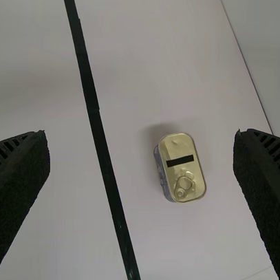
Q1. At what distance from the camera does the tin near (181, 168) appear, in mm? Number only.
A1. 396

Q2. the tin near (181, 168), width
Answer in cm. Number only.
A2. 6.3

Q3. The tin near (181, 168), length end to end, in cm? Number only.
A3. 10.0

